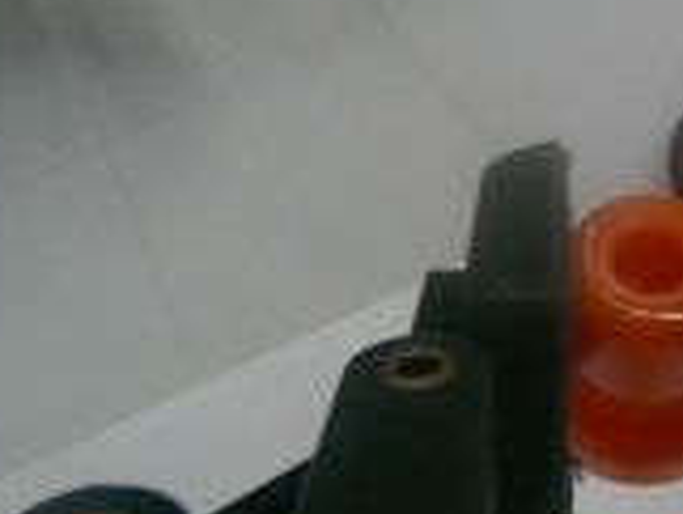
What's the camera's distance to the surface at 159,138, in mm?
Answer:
292 millimeters or so.
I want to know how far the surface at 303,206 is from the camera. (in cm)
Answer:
25.5 centimeters, roughly.
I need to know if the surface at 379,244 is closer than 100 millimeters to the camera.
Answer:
no
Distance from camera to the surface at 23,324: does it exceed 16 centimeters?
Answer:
yes
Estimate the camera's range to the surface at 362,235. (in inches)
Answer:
Maybe 9.5 inches.
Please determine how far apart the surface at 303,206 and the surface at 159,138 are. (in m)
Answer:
0.061 meters
